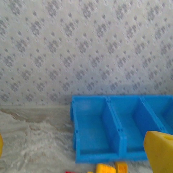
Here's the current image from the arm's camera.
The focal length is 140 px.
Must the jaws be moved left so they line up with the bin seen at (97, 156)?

Nope.

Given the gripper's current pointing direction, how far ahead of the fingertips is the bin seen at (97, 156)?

9.5 inches.

